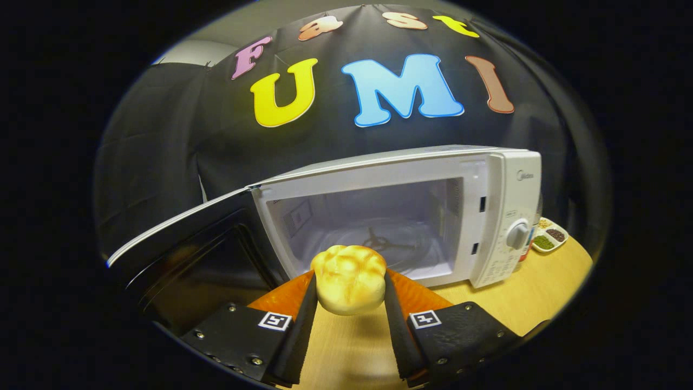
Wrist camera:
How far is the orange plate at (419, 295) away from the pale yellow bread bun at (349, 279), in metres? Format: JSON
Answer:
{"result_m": 0.050}
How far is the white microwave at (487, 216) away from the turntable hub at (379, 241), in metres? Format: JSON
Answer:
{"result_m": 0.233}
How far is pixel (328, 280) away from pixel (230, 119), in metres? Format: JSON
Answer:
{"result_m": 0.794}
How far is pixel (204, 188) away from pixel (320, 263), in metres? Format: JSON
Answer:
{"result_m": 0.887}
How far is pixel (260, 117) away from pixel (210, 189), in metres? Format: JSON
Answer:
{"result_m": 0.470}
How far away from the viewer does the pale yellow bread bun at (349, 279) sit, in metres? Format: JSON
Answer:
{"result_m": 0.113}
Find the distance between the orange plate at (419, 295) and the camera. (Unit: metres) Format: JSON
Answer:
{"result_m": 0.088}
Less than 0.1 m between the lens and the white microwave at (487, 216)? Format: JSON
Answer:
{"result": false}
